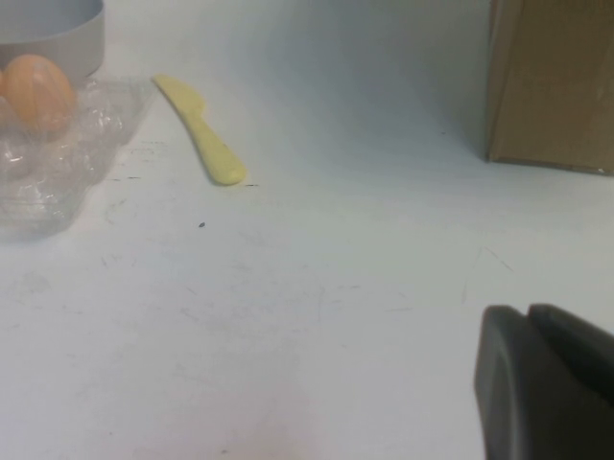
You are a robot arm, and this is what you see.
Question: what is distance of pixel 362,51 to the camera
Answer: The depth is 50.4 cm.

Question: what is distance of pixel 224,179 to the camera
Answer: The depth is 37.4 cm.

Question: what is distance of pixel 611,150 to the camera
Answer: The depth is 35.8 cm.

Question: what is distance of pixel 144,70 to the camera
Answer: The depth is 48.9 cm.

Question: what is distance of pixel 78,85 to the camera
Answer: The depth is 45.6 cm.

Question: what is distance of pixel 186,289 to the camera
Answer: The depth is 30.8 cm.

